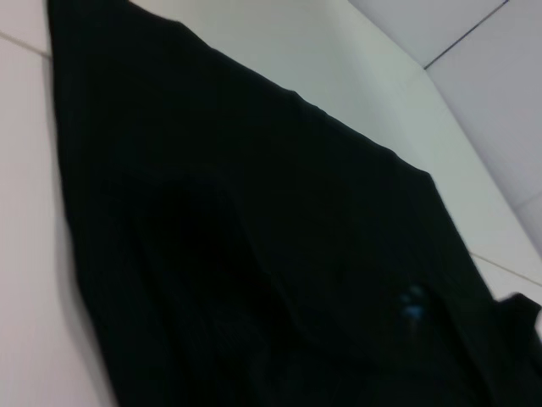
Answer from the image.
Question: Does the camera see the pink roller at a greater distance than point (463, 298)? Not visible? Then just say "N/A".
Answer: N/A

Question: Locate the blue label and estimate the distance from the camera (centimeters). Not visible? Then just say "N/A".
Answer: (412, 309), 42.9 cm

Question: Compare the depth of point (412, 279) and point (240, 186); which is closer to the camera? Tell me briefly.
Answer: Point (240, 186) is nearer.

